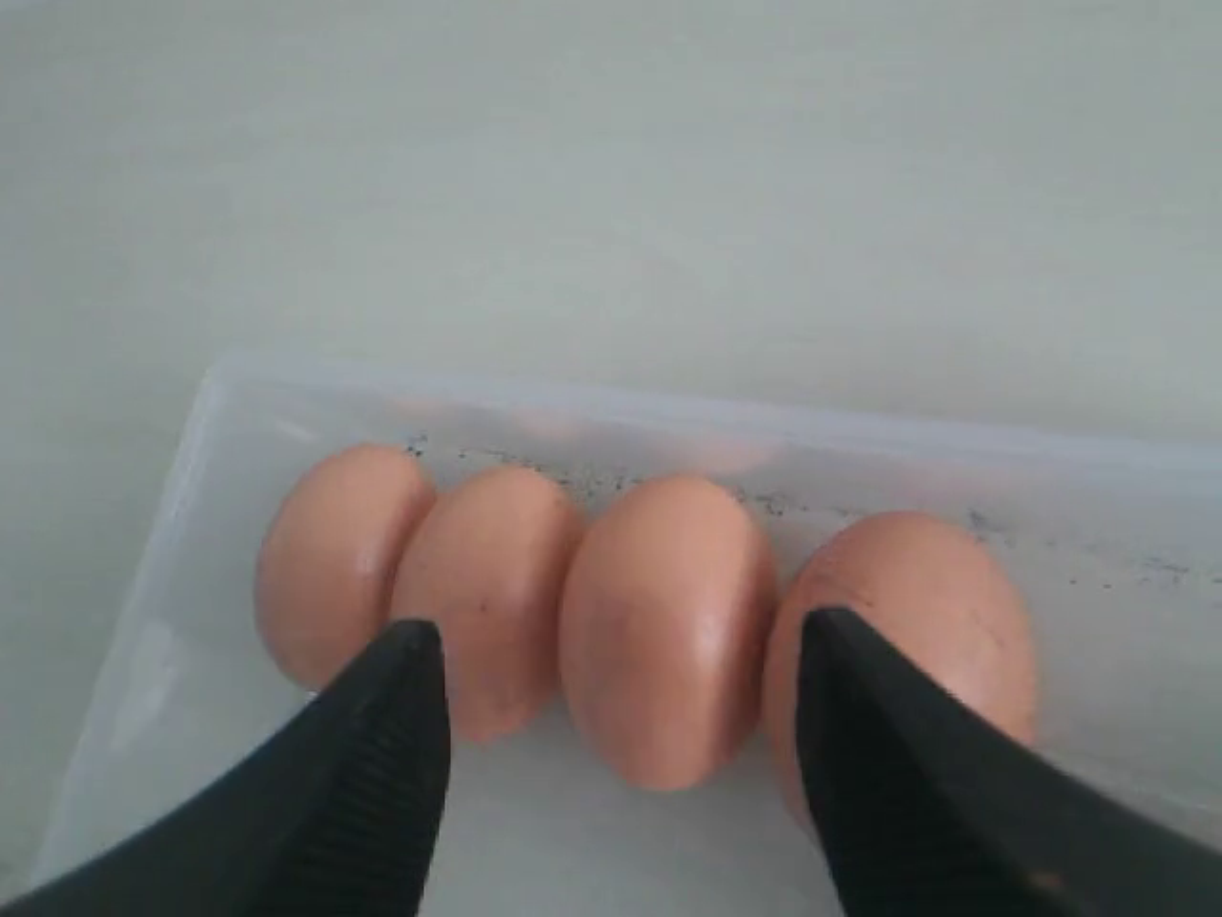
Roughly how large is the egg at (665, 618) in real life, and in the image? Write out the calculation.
Real span ≈ 5.4 cm
Edge pixels: (641, 786), (687, 476)
Apparent span = √((687 - 641)² + (786 - 476)²) = 313 px
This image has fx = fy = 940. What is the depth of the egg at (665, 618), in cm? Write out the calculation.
Depth = focal length · real span / apparent span = 940 · 5.4 / 313 = 16.2 cm
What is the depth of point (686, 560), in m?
0.165
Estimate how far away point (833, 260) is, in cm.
22.3
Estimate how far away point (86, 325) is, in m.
0.365
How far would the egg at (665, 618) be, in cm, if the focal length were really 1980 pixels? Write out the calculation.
Depth = focal length · real span / apparent span = 1980 · 5.4 / 313 = 34.2 cm
